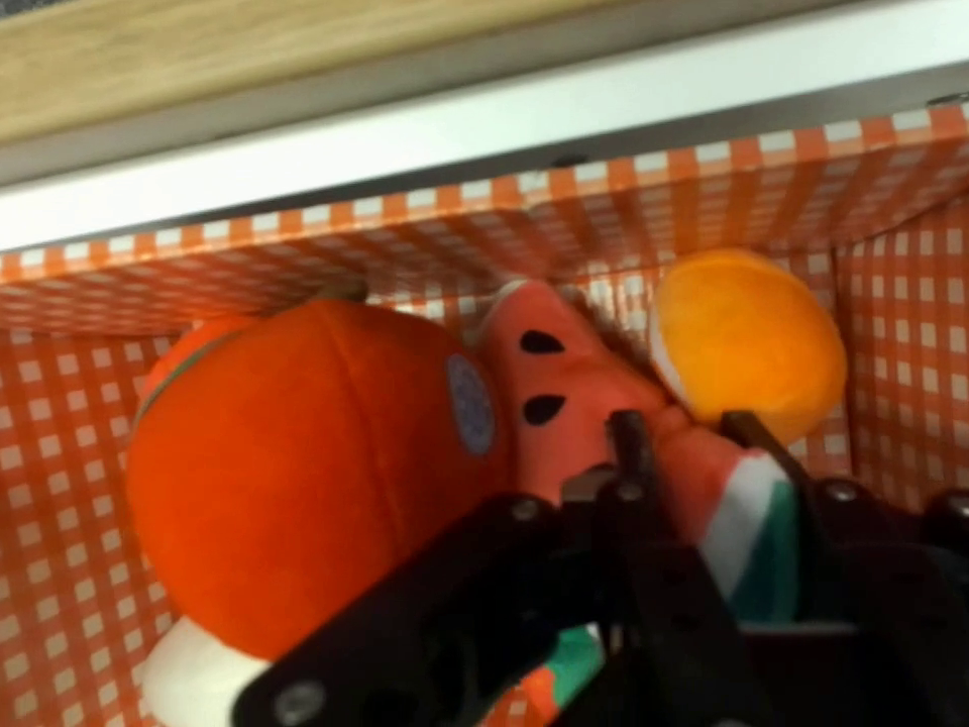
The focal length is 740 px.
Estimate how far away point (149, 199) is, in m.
0.148
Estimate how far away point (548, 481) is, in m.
0.169
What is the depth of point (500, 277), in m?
0.206
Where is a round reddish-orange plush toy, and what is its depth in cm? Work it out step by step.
Location: (747, 346)
Endpoints: (673, 266), (817, 424)
Apparent size = sqrt((817 - 673)^2 + (424 - 266)^2) = 214 px
True size ≈ 5.2 cm
Depth = focal length * true size / apparent size = 740 * 5.2 / 214 = 18.0 cm
